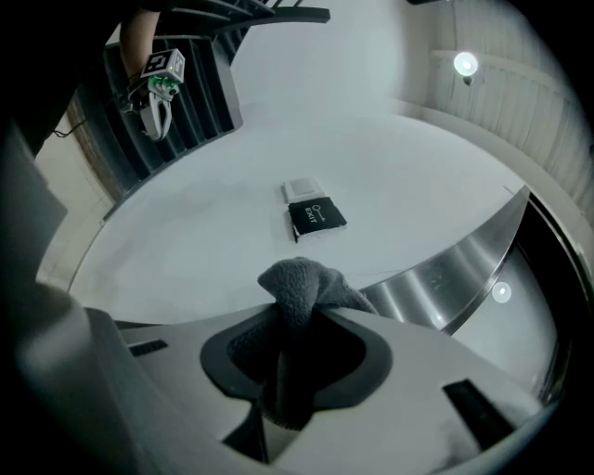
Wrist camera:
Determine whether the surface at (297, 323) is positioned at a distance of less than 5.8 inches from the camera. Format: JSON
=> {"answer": true}
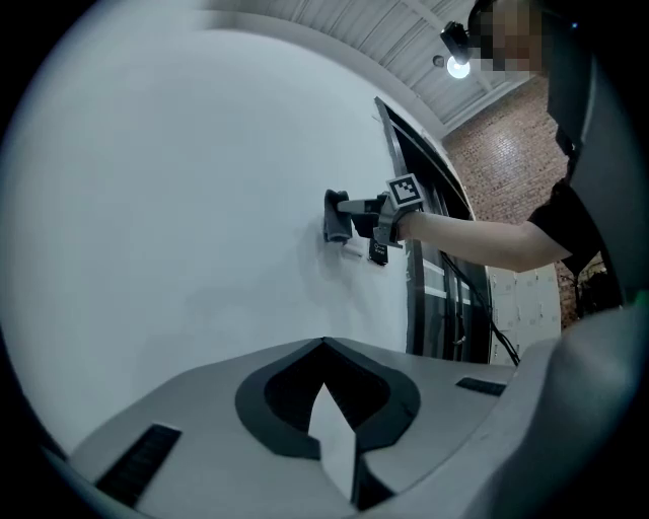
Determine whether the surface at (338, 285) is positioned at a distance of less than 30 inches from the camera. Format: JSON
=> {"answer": true}
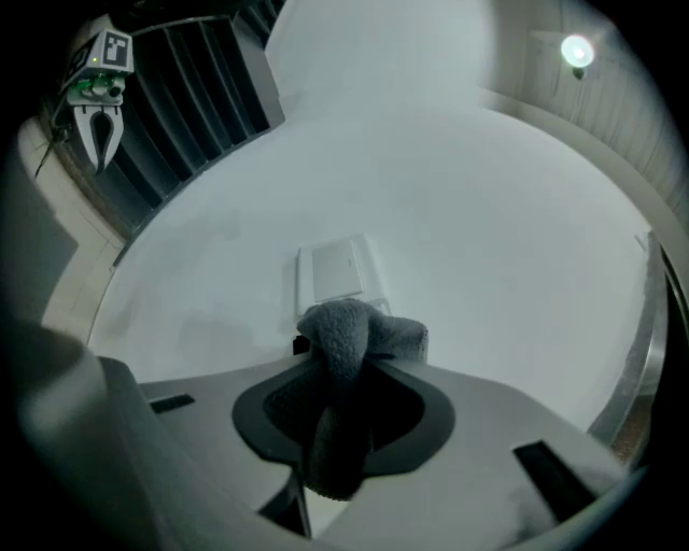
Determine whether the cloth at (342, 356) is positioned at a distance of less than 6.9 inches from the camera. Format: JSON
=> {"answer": true}
